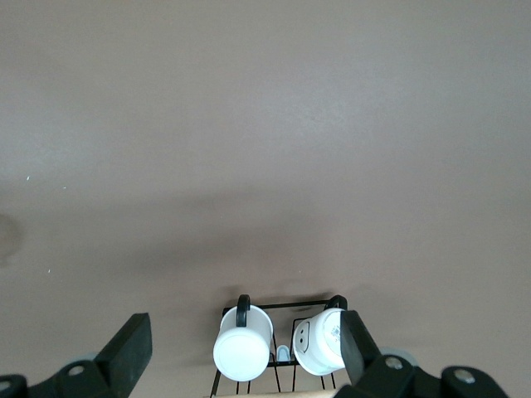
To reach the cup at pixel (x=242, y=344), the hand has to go left.
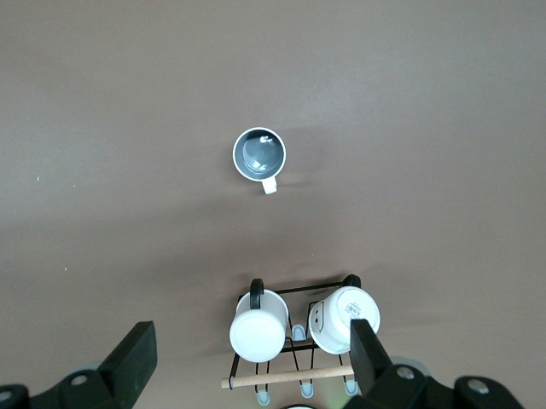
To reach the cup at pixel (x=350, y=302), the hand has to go right.
